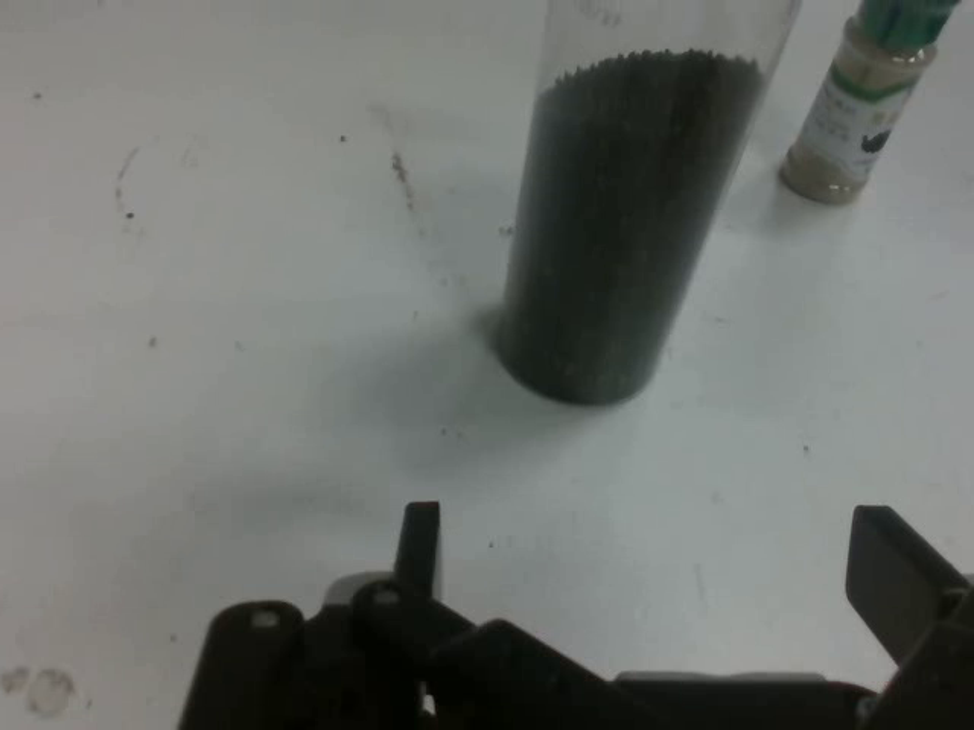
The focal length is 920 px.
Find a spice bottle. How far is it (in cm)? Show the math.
Pixel: (856, 98)
Endpoints: (827, 74), (903, 108)
Size in pixels = √((903 - 827)² + (108 - 74)²) = 83 px
Actual size ≈ 3.5 cm
Distance from the camera = focal length × actual size / size in pixels = 920 × 3.5 / 83 = 38.8 cm
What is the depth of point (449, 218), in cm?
39.7
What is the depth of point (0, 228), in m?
0.366
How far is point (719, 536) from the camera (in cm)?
30.9
